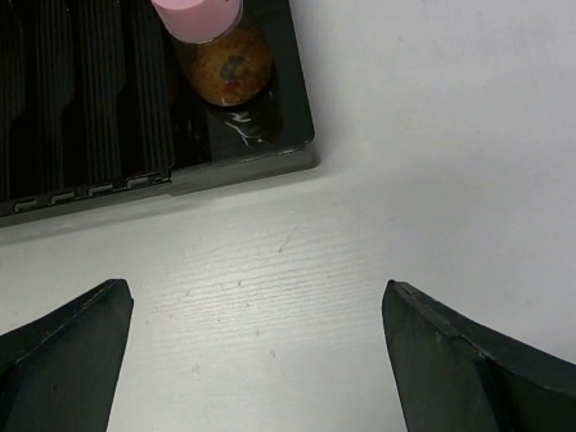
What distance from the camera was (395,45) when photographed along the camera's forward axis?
36.4 cm

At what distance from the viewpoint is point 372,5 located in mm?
373

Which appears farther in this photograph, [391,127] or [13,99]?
[13,99]

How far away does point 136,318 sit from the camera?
1.131 feet

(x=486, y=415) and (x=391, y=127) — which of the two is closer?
(x=486, y=415)

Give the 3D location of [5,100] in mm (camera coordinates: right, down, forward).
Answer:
(-227, -93, 392)

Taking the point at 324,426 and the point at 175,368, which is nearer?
the point at 324,426

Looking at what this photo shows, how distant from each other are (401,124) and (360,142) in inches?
1.19

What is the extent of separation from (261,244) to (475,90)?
17.7 centimetres

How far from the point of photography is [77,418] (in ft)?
0.35

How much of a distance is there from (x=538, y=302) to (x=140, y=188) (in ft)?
0.83

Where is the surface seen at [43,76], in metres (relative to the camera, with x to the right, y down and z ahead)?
(-0.195, -0.111, 0.391)

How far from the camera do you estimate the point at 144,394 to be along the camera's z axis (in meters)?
0.33

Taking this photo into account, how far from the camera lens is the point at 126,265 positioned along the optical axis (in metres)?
0.35

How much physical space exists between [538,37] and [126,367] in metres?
0.36

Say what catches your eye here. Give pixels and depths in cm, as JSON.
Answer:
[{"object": "pink-capped bottle", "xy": [201, 4], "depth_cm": 26.9}]

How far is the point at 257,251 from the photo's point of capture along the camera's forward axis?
344 millimetres

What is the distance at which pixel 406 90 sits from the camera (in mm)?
355
